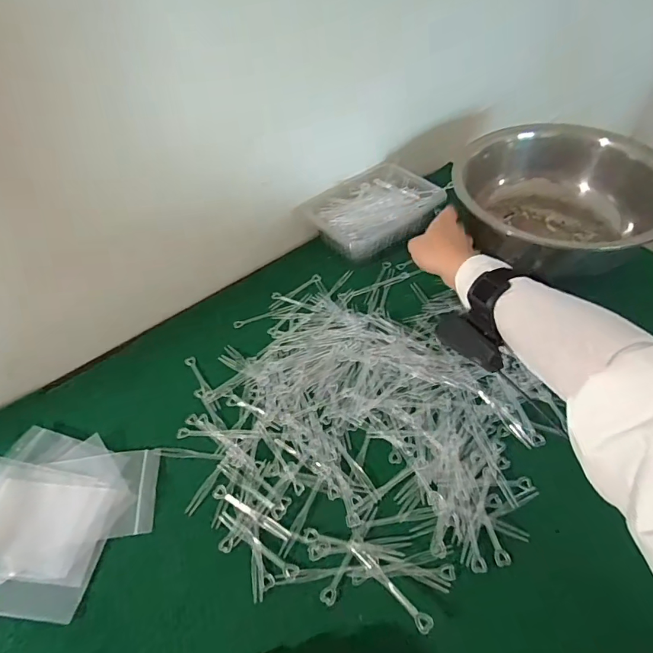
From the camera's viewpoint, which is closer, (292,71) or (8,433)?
(8,433)

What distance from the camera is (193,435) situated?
0.471 meters

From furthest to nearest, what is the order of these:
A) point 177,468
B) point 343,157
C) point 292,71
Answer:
point 343,157 → point 292,71 → point 177,468

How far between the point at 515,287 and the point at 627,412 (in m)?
0.155

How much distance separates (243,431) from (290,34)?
0.782 meters

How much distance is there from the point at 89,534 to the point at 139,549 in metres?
0.050

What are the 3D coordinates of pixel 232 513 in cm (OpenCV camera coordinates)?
(-8.6, 17.1, 41.4)

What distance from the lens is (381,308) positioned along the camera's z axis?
1.869 ft

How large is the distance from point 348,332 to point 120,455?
0.908 ft

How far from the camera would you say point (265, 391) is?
0.493m

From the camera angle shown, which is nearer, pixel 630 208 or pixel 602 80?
pixel 630 208

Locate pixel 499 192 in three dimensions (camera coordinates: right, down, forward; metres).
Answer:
(0.241, -0.186, 0.631)

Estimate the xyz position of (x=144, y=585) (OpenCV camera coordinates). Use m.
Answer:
(-0.153, 0.217, 0.379)

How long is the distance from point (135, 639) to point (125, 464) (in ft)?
0.495

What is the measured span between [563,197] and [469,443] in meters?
0.414

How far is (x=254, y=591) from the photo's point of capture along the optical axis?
0.371m

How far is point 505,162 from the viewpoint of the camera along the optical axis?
60.6cm

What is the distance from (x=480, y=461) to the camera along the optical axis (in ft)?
1.398

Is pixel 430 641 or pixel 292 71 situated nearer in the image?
pixel 430 641

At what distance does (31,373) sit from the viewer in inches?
18.91

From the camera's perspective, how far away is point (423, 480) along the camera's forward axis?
16.46 inches

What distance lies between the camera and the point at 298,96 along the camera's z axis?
3.078ft

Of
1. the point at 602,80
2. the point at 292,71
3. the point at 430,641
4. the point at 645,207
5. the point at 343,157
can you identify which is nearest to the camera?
the point at 430,641
